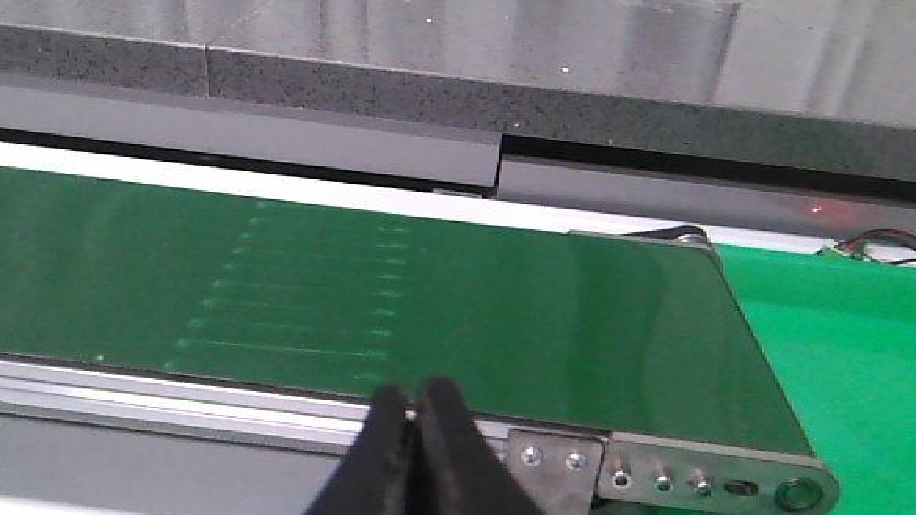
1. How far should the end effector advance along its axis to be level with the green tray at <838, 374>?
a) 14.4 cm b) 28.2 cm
b
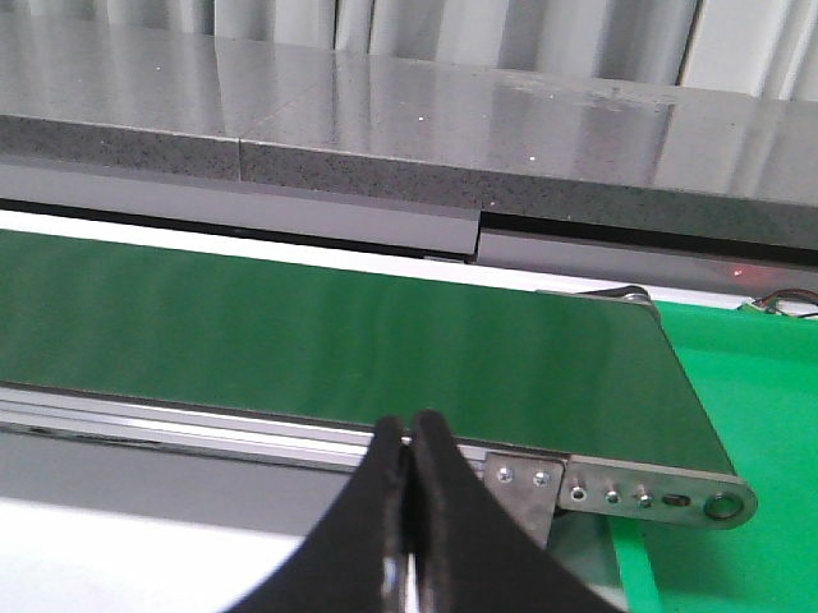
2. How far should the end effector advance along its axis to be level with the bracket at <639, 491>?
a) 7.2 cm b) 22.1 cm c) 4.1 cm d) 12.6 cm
d
